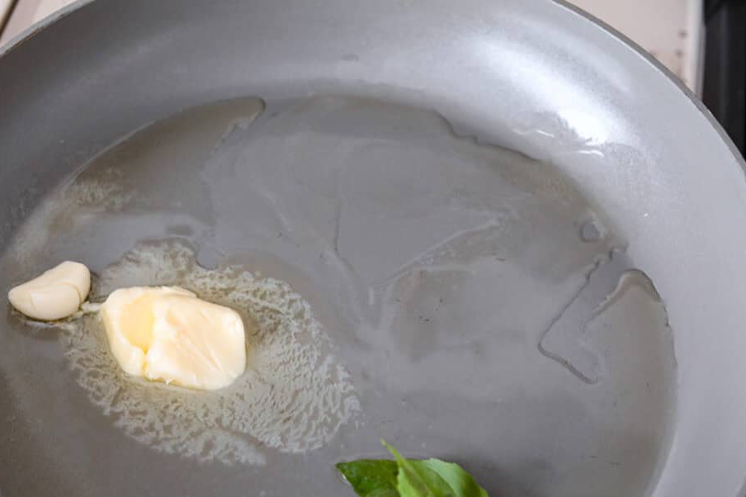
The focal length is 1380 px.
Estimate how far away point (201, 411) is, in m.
0.44
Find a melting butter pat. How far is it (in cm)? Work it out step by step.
Location: (174, 337)
Edges: (100, 312), (243, 359)
Size in pixels = sqrt((243 - 100)**2 + (359 - 312)**2) = 151 px
Physical size ~ 4.8 cm
Depth = focal length * physical size / size in pixels = 1380 * 4.8 / 151 = 43.9 cm
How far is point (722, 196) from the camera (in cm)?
46.7
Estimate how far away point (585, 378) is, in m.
0.45
